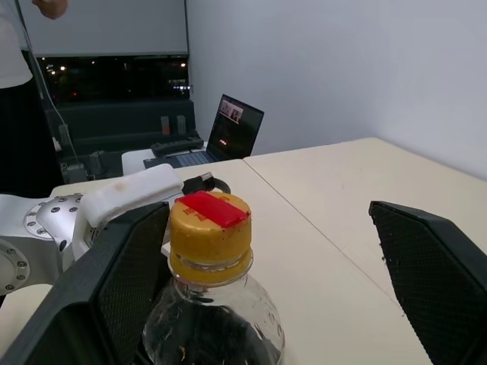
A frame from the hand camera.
Which lies at a shorter distance from the camera: the yellow cap or the laptop?
yellow cap
How wide is the yellow cap from the gripper's point of view in mm?
26
